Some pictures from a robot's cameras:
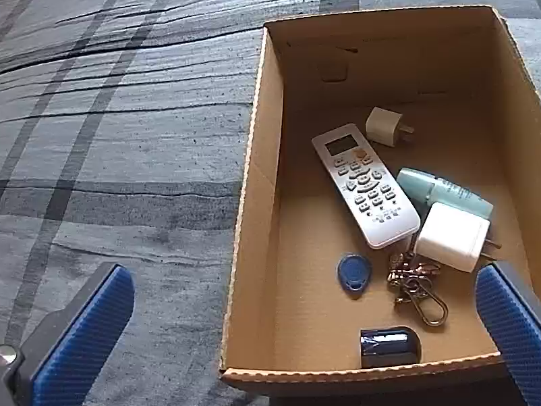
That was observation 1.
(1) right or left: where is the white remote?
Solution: right
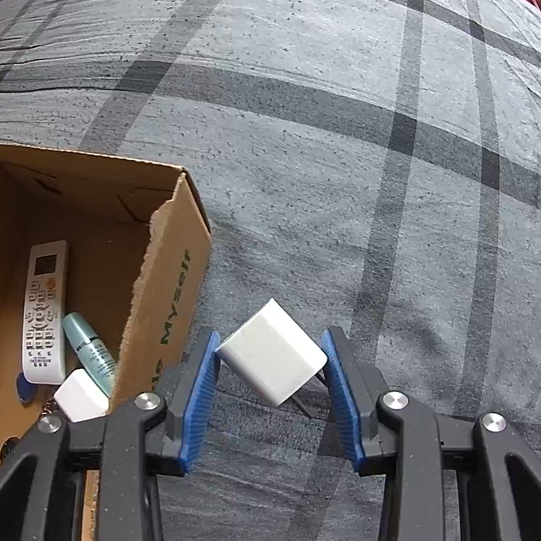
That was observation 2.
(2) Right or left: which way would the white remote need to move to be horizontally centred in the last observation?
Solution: right
